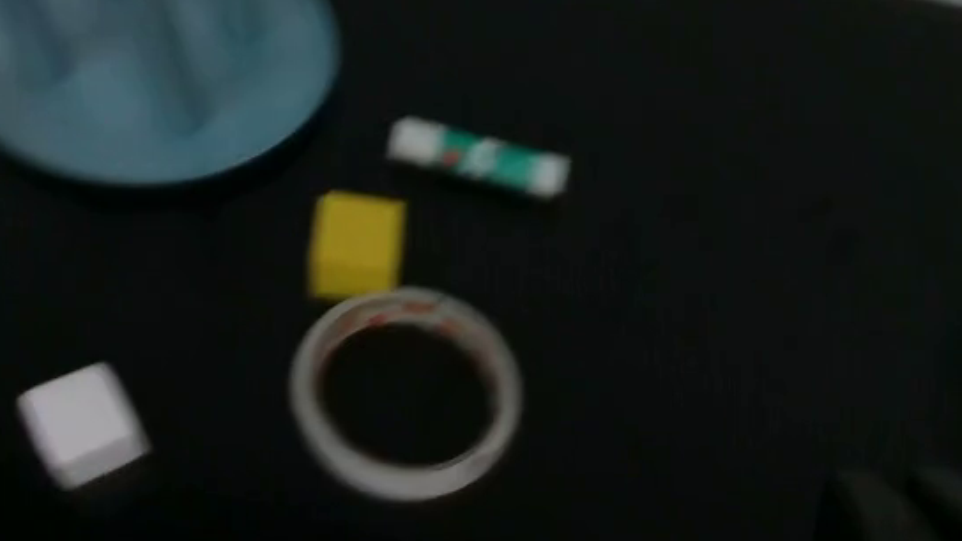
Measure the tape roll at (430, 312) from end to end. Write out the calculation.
Real size ≈ 9.6 cm
Edge pixels: (296, 418), (518, 373)
Size in the image = sqrt((518 - 296)^2 + (418 - 373)^2) = 227 px
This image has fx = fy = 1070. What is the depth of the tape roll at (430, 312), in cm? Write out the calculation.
Depth = focal length * real size / size in the image = 1070 * 9.6 / 227 = 45.3 cm
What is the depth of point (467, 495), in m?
0.447
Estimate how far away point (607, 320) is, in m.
0.501
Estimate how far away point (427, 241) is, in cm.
51.2
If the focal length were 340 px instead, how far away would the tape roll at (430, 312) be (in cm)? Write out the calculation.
Depth = focal length * real size / size in the image = 340 * 9.6 / 227 = 14.4 cm
